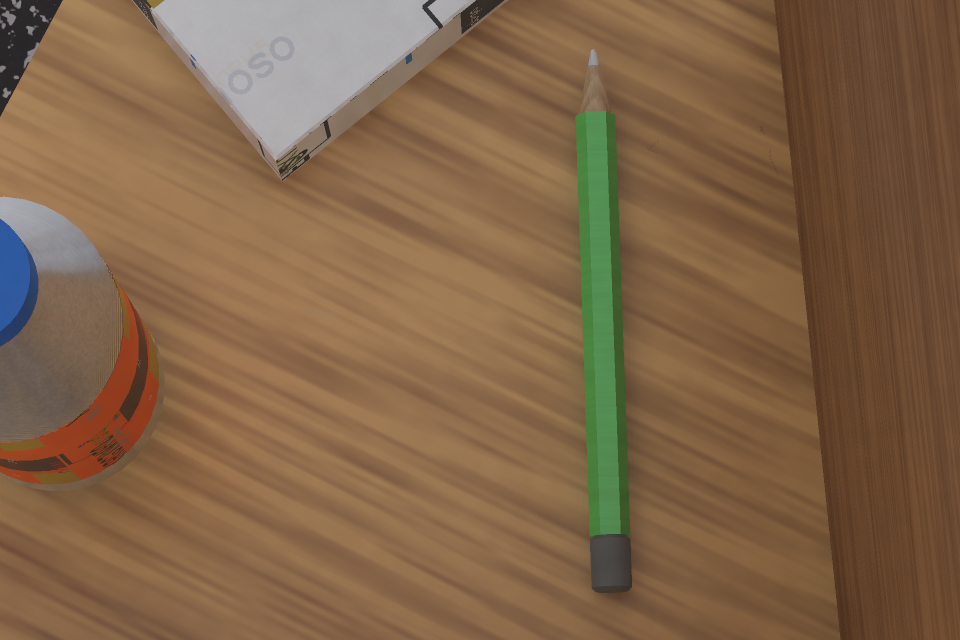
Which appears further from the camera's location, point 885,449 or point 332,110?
point 332,110

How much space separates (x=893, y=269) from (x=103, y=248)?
263mm

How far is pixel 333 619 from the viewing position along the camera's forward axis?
2.830 feet

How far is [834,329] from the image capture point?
0.813 meters

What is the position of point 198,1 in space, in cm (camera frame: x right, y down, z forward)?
(-7.3, -8.2, 86.3)

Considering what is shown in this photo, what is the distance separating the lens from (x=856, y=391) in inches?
30.63

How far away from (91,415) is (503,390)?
13.1 centimetres

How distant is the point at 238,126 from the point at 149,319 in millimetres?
56

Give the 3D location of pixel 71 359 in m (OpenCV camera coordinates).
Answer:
(-0.092, 0.009, 0.751)

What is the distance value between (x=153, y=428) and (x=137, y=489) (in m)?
0.016

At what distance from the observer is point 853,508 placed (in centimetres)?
80.5

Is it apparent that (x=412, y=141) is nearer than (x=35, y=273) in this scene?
No

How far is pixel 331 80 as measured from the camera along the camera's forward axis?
0.859 m

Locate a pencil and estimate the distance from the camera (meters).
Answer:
[603, 338], 0.864 meters

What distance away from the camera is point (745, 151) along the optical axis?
2.895ft

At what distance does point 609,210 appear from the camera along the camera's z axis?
87.0 centimetres

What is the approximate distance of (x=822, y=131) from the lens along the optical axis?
0.802 m
